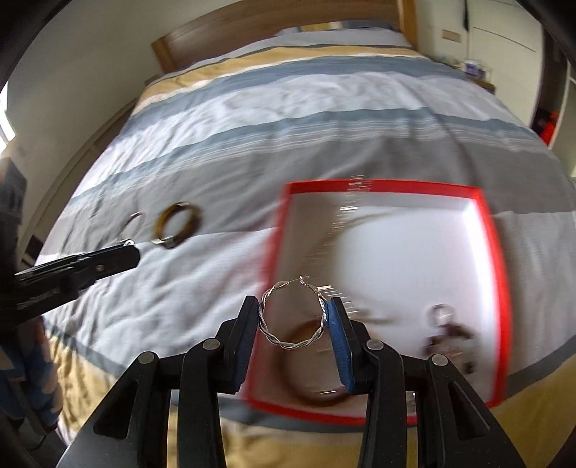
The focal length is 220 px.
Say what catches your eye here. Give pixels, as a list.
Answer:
- twisted silver hoop earring (292, 317)

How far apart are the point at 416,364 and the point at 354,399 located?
0.359ft

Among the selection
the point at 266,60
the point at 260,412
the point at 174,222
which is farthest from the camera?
the point at 266,60

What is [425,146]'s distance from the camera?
0.263m

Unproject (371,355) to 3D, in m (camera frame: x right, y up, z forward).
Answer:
(0.028, -0.040, 0.070)

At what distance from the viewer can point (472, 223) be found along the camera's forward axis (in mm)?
179

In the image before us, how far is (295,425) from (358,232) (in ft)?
0.623

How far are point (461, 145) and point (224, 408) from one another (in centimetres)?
45.8

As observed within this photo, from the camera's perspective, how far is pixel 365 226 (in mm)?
218

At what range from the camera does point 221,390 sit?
0.207ft

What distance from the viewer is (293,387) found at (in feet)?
0.512

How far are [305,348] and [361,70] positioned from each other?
0.768 metres

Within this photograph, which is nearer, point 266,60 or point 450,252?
point 450,252

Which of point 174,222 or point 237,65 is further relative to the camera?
point 237,65

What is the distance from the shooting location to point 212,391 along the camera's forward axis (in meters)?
0.056

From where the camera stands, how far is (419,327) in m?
0.158

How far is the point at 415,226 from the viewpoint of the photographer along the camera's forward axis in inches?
7.98

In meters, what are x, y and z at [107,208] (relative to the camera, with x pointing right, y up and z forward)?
(-0.434, 0.088, 0.380)
